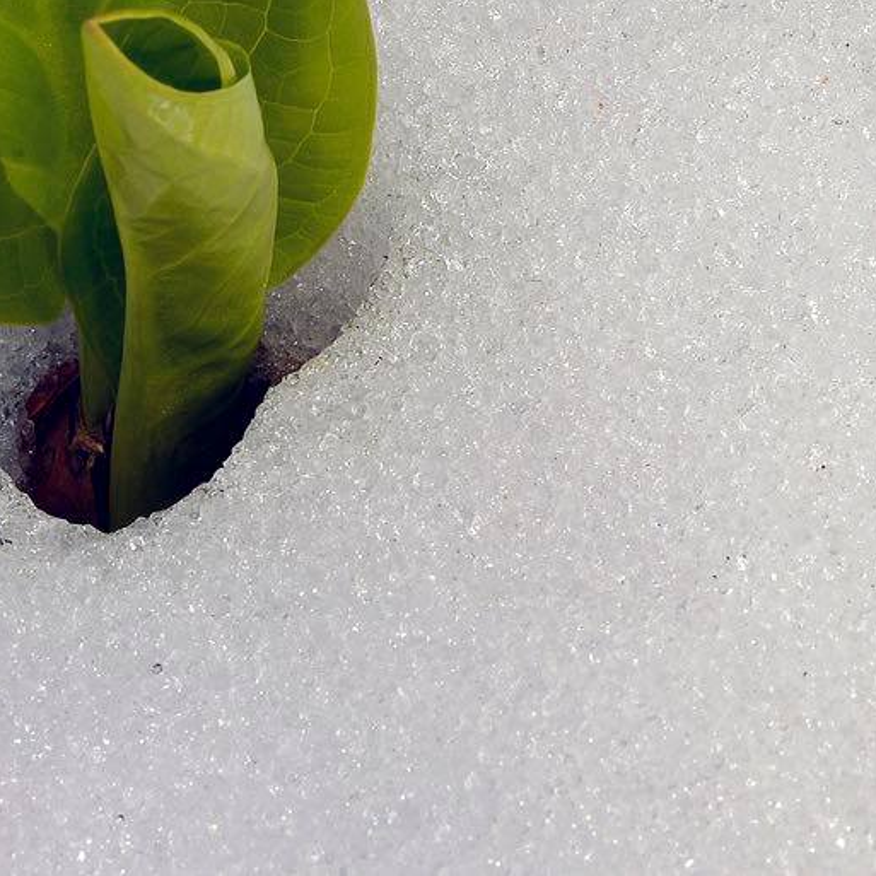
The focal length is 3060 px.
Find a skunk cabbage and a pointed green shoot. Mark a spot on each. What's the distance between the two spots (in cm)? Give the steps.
Skunk cabbage: at (67, 5), depth ≈ 50.4 cm
Pointed green shoot: at (166, 246), depth ≈ 46.6 cm
Difference across the image ≈ 4.5 cm
Depth difference = 50.4 - 46.6 = 3.8 cm
Straight-line distance = sqrt(difference across the image^2 + depth difference^2) = sqrt(4.5^2 + 3.8^2) = 5.9 cm
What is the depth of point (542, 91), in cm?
55.3
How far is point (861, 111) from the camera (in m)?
0.547
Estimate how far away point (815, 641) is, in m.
0.490
